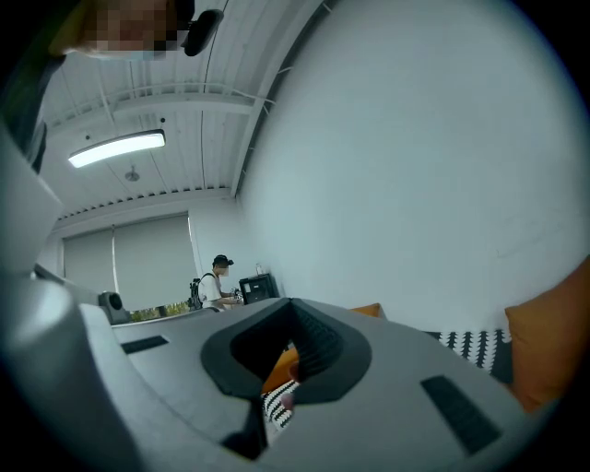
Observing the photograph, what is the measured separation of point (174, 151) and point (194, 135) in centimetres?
40.3

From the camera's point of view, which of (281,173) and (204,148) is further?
(204,148)

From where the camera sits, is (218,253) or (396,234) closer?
(396,234)

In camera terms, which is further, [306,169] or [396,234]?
[306,169]

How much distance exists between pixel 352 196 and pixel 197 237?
2646mm

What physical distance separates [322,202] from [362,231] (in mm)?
336

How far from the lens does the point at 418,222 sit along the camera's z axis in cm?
45.0

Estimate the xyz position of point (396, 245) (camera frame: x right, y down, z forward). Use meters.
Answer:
(0.460, 0.059, 0.534)

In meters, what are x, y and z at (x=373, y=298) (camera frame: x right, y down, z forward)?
(0.430, 0.351, 0.643)

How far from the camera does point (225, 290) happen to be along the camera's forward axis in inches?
86.33

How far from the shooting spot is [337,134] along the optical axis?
689mm

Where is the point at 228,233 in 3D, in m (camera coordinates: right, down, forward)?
(-1.248, 0.022, 2.524)

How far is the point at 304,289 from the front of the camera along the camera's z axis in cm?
120.1

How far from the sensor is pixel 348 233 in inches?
29.68

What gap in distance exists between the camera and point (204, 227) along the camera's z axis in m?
2.38

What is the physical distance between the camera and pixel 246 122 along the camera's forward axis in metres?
1.46

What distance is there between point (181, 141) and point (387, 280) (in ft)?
8.19

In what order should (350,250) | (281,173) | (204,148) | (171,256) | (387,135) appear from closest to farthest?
(387,135)
(350,250)
(281,173)
(204,148)
(171,256)

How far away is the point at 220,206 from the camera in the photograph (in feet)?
8.58

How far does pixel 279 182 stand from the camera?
4.276 ft

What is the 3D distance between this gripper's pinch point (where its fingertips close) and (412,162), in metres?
0.68

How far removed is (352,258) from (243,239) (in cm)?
226.3

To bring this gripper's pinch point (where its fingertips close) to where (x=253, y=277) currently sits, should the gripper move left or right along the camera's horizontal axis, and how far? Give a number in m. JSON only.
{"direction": "left", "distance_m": 0.463}

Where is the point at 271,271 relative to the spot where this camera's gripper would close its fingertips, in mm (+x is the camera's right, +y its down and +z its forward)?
(-284, 467, 1697)

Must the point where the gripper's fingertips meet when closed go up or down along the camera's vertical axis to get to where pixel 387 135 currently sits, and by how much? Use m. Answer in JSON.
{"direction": "up", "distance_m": 0.491}

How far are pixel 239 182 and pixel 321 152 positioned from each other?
2.19 meters

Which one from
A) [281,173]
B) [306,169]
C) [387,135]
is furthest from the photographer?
[281,173]
